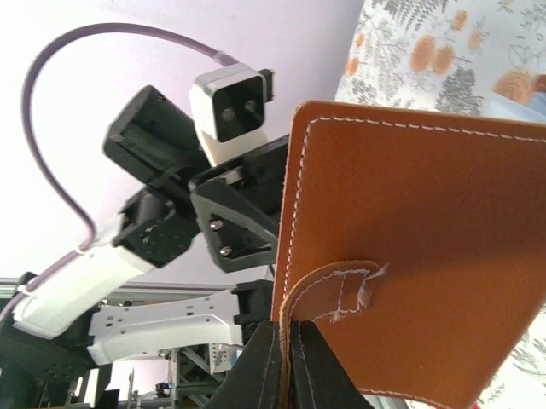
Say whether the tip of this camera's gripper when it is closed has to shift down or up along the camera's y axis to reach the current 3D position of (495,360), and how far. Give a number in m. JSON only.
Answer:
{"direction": "down", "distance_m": 0.021}

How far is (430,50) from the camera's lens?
16.04 inches

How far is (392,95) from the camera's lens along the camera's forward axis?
0.473m

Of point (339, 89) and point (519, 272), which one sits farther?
point (339, 89)

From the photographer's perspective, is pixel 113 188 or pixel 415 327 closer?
pixel 415 327

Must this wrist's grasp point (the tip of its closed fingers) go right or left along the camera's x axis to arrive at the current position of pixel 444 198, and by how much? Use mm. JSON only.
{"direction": "right", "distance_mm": 41}

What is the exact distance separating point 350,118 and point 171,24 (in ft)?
1.924

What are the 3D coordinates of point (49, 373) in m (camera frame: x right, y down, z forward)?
(-0.278, 0.210, 0.458)

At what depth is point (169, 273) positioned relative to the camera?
0.853 m

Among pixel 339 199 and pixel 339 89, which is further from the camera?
pixel 339 89

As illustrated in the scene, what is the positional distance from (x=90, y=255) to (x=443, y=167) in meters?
0.377

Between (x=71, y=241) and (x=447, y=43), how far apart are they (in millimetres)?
756

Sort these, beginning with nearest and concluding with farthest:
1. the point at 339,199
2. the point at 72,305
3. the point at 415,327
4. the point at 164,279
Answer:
the point at 339,199, the point at 415,327, the point at 72,305, the point at 164,279

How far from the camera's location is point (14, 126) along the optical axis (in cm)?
62.1

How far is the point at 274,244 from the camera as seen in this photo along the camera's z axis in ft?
0.701

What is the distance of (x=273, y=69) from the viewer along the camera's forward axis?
651mm

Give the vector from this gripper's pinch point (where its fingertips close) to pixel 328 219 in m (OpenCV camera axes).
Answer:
(0.010, -0.031, 0.006)

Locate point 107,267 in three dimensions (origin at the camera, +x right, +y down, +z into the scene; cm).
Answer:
(-17.0, 6.5, 38.0)

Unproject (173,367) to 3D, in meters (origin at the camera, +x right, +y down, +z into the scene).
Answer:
(-0.990, 1.629, 3.654)

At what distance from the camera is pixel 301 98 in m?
0.690

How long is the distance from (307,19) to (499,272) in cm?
60.7

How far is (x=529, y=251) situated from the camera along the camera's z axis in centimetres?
10.3

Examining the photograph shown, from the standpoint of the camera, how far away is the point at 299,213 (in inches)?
3.99

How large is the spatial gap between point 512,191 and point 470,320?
49 millimetres

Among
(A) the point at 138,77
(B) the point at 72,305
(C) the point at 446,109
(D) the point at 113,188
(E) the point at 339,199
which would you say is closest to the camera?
(E) the point at 339,199

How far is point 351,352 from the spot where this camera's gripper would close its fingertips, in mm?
41

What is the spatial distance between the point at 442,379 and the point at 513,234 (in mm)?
63
